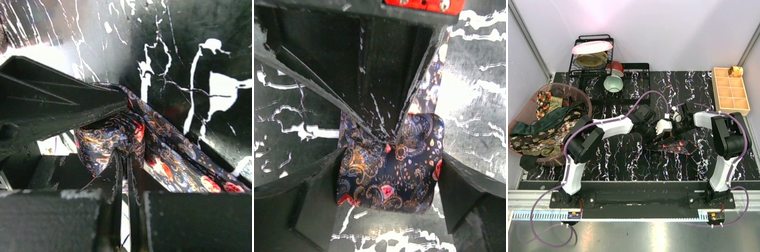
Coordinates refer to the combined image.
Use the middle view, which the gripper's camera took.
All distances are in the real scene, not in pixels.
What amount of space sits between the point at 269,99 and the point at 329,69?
8.5 centimetres

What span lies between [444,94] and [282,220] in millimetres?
134

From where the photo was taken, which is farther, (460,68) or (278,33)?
(460,68)

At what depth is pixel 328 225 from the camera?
118 mm

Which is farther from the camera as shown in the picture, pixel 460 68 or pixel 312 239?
pixel 460 68

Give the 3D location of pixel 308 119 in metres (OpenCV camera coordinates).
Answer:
(-0.051, -0.005, 0.150)

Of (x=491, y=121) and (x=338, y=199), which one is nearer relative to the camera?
(x=338, y=199)

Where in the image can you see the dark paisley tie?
(391, 182)

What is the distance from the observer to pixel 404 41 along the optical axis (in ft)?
0.228

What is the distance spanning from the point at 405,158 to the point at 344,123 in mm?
43

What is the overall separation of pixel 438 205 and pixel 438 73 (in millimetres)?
110

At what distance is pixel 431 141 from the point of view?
4.64 inches

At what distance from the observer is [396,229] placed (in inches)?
6.61

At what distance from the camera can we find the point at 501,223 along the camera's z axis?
6.0cm

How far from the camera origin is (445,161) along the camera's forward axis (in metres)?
0.123

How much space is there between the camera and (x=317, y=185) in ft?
0.326

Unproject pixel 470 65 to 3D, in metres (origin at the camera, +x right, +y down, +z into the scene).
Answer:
(0.072, -0.048, 0.157)

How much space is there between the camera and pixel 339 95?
3.64 inches
